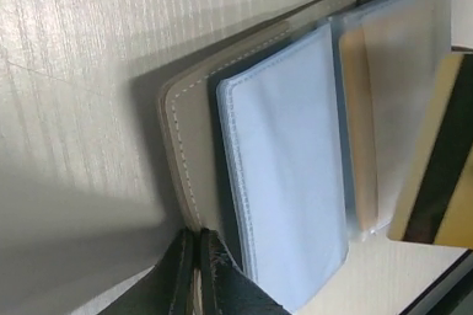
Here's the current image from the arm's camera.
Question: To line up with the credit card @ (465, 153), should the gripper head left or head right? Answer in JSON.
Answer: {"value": "right"}

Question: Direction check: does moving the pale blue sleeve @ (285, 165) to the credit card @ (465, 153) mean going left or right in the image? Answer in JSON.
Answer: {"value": "right"}

